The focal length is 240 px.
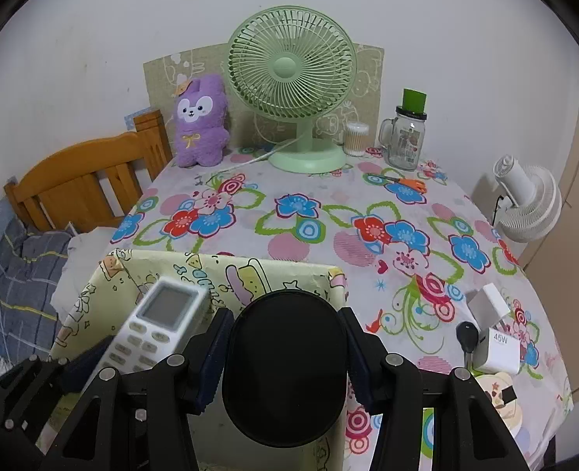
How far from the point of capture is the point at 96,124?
480mm

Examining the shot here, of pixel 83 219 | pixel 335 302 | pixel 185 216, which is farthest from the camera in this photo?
pixel 83 219

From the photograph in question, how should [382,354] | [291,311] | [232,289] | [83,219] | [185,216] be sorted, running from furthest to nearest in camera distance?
[83,219]
[185,216]
[232,289]
[291,311]
[382,354]

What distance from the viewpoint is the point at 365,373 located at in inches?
2.77

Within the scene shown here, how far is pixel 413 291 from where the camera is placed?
24.8cm

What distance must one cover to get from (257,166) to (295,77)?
0.219 metres

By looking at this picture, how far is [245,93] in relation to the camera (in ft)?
1.175

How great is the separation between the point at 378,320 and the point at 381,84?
1.818 feet

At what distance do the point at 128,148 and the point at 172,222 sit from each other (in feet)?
1.210

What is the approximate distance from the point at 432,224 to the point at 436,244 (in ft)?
0.151

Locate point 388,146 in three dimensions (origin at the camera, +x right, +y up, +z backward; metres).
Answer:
(0.226, 0.207, -0.492)

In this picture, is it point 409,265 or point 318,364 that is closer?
point 318,364

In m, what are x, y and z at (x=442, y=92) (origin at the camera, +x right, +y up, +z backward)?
(0.420, 0.401, -0.474)

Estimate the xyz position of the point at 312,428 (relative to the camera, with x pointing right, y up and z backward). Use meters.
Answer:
(0.010, -0.078, -0.074)

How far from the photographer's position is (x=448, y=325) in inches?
8.29

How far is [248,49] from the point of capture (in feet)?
0.965

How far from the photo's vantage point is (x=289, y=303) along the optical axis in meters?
0.108

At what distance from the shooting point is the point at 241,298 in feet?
0.565

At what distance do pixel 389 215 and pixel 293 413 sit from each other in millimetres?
337

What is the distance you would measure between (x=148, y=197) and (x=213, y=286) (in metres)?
0.357

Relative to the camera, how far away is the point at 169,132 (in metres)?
0.544

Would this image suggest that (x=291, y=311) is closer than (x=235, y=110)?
Yes

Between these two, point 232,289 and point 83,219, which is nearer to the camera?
point 232,289
